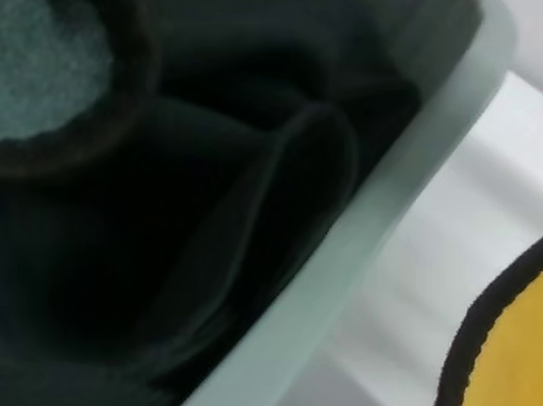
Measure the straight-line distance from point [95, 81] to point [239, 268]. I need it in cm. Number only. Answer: 4
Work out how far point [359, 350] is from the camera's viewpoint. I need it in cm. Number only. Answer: 43
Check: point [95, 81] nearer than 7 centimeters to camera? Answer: No
